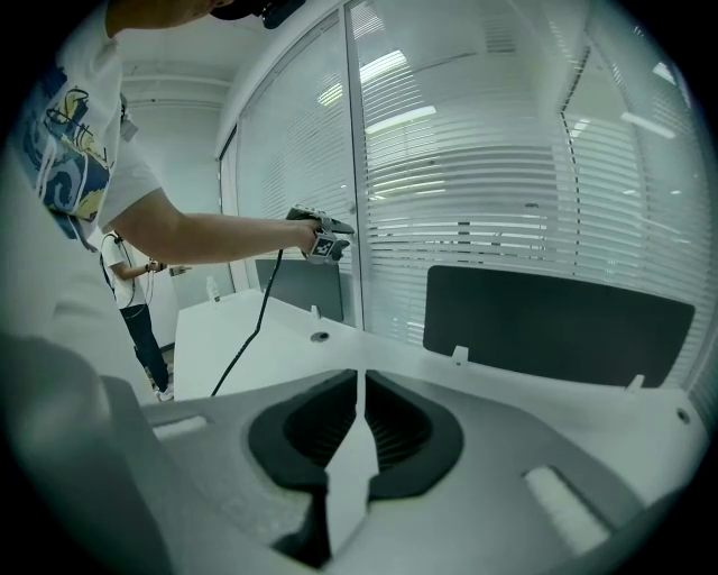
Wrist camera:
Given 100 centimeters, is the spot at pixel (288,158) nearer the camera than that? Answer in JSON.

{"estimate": true}

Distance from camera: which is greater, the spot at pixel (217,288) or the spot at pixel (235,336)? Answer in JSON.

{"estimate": "spot at pixel (217,288)"}

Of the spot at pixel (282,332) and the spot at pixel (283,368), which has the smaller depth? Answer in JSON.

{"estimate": "spot at pixel (283,368)"}

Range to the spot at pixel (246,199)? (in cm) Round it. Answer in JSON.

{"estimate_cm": 104}

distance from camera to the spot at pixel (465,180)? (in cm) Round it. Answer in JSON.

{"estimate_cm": 32}

